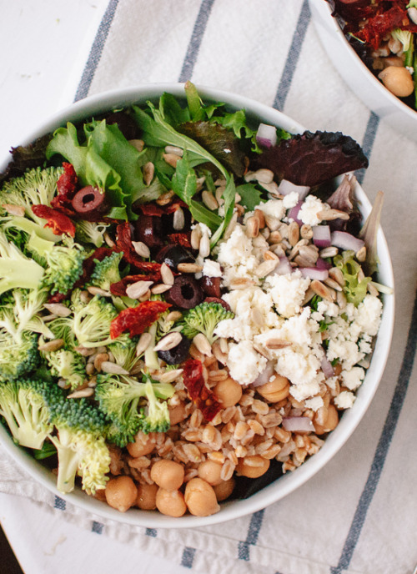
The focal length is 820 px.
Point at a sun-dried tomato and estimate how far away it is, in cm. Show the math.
Position in the image: (199, 389)
Edges: (187, 360), (213, 418)
Size in pixels = √((213 - 187)² + (418 - 360)²) = 64 px
Actual size ≈ 2.2 cm
Distance = focal length · actual size / size in pixels = 820 · 2.2 / 64 = 28.2 cm
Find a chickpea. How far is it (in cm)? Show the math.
Position in the image: (121, 493)
Edges: (120, 511), (122, 476)
Size in pixels = √((122 - 120)² + (511 - 476)²) = 35 px
Actual size ≈ 1.3 cm
Distance = focal length · actual size / size in pixels = 820 · 1.3 / 35 = 30.5 cm
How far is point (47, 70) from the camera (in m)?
0.353
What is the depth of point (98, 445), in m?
0.283
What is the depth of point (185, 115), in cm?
31.2
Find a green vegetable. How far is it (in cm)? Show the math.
Position in the image: (78, 442)
Edges: (55, 385), (92, 494)
Size in pixels = √((92 - 55)² + (494 - 385)²) = 115 px
Actual size ≈ 3.9 cm
Distance = focal length · actual size / size in pixels = 820 · 3.9 / 115 = 27.8 cm
